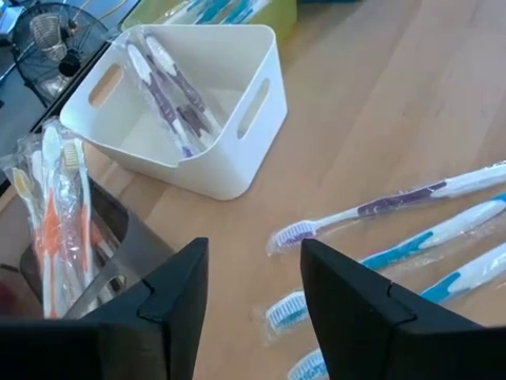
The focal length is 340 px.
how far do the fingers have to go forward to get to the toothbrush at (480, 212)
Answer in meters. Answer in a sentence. Depth-wise, along the approach, the toothbrush at (480, 212) lies in front of the fingers by 0.112 meters.
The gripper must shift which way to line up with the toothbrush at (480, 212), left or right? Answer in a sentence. To grasp the toothbrush at (480, 212), the jaws have to slide right.
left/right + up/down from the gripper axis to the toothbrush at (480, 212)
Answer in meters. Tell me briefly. Go 0.162 meters to the right and 0.034 meters down.
